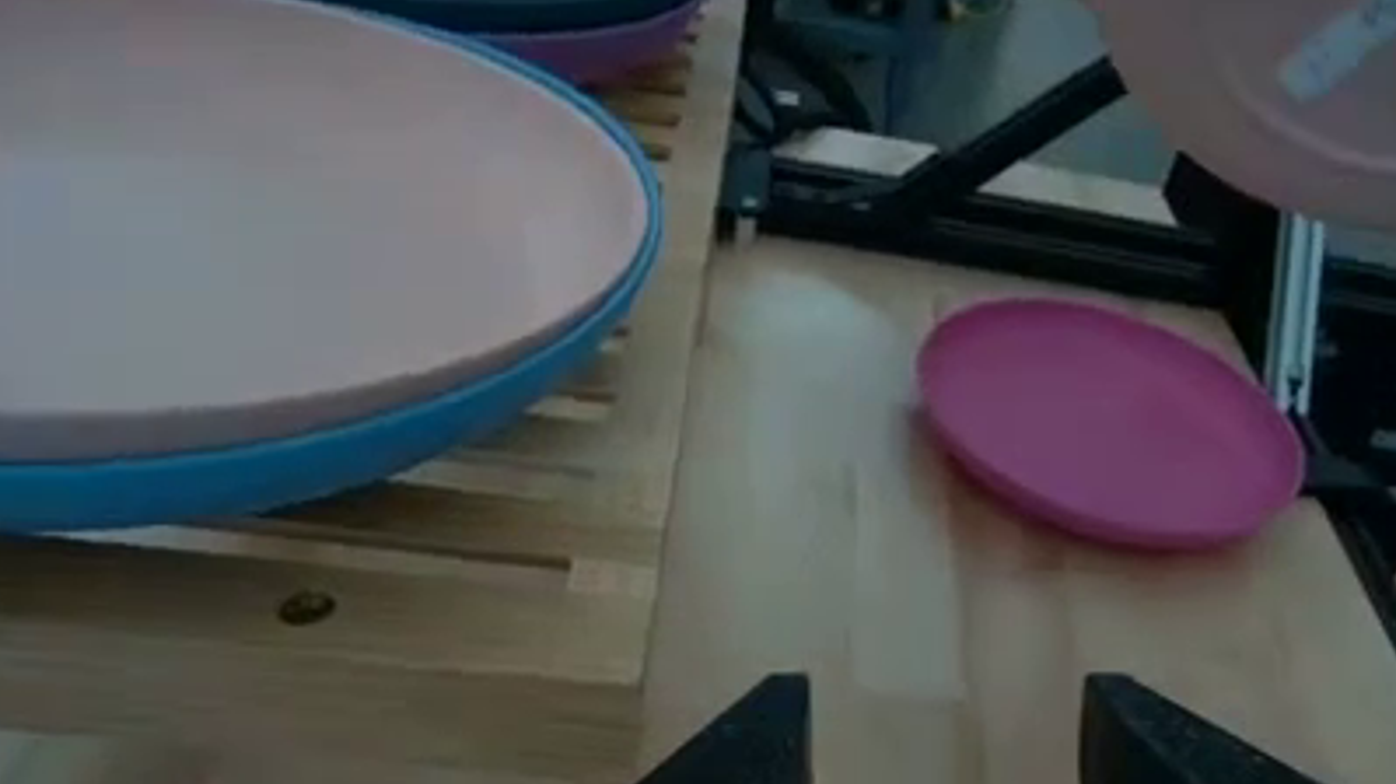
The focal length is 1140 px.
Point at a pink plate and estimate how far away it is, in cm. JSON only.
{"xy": [1100, 418], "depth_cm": 59.7}
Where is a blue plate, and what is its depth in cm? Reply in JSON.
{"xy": [274, 474], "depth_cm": 15.7}
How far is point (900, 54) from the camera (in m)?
2.997
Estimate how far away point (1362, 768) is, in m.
0.446
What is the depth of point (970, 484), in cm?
53.1
